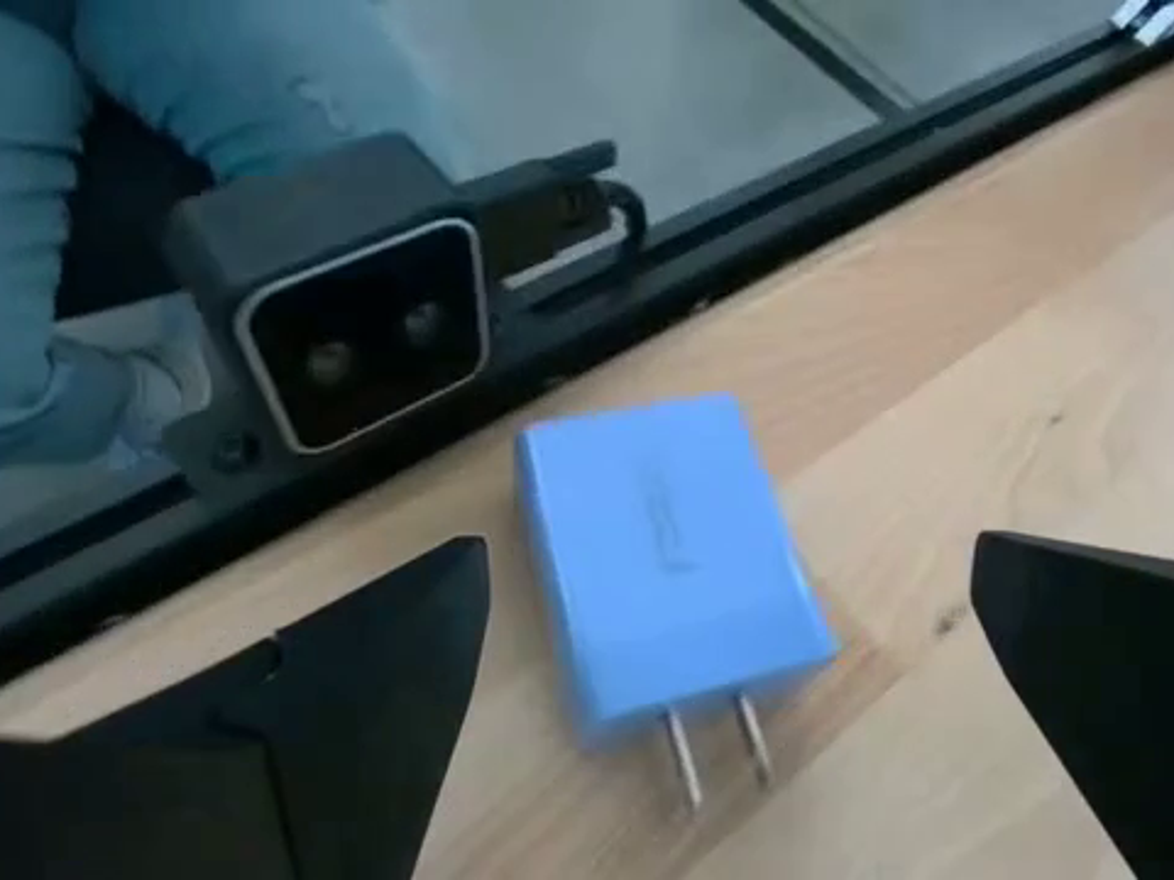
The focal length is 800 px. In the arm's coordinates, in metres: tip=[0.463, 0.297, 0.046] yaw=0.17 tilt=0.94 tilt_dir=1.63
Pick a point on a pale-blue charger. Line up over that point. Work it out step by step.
Pale-blue charger: at (671, 556)
Spot straight below the gripper: (704, 639)
Error right in the image ≈ -0.005 m
Error up in the image ≈ 0.015 m
Image right, in the arm's axes = (cos(yaw), sin(yaw)) = (cos(0.17), sin(0.17)) = (0.986, 0.169)
Image up, in the arm's axes = (-sin(yaw), cos(yaw)) = (-0.169, 0.986)
Move = error right × image right + error up × image up = -0.005 × (0.986, 0.169) + 0.015 × (-0.169, 0.986) = (-0.007, 0.014) m
New position = tip + move = (0.463, 0.297) + (-0.007, 0.014) = (0.456, 0.311) m
Distance to move = √((-0.007)² + 0.014²) = 0.016 m
Already lined up (within 0.02 m)? 0.016 < 0.02, so yes
